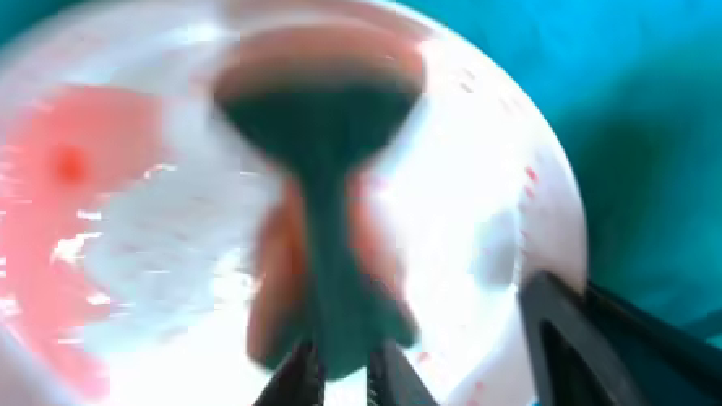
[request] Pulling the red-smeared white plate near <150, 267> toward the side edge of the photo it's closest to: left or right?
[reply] Left.
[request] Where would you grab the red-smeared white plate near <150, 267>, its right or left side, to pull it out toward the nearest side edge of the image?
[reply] Left.
